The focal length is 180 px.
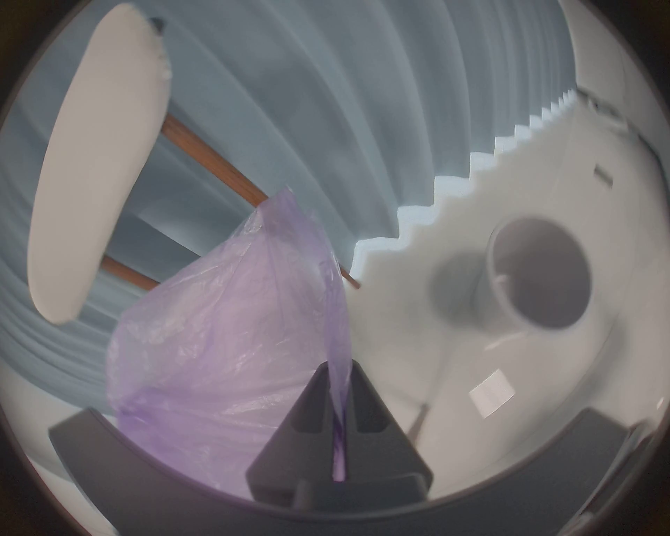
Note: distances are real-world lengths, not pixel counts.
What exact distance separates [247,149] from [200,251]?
21.6 cm

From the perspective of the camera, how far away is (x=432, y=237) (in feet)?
1.827

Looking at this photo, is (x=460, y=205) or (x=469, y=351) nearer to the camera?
(x=469, y=351)

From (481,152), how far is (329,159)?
0.661 m

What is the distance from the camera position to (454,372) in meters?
0.370

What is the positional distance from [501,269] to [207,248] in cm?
71.7

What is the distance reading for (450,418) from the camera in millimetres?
317

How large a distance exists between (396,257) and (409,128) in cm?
38.7

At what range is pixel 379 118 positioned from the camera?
1.170 ft

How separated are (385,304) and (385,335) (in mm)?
97

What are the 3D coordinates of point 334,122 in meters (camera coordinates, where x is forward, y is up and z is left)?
(0.289, 0.282, 0.001)

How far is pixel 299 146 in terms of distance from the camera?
14.01 inches

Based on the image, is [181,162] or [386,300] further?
[386,300]

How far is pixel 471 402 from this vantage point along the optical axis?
31.2cm

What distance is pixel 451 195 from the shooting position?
579 mm

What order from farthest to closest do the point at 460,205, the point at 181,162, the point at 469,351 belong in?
the point at 460,205, the point at 469,351, the point at 181,162

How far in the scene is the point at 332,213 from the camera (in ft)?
1.656

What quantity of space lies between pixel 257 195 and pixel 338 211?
306 mm

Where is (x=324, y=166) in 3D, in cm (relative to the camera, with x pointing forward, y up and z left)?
(39.8, 24.5, 2.5)

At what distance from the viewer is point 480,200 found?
0.514m

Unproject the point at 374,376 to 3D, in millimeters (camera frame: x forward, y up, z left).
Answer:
(460, -302, -112)

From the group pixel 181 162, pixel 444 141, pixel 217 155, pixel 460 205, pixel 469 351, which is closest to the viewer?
pixel 217 155

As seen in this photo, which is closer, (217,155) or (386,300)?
(217,155)
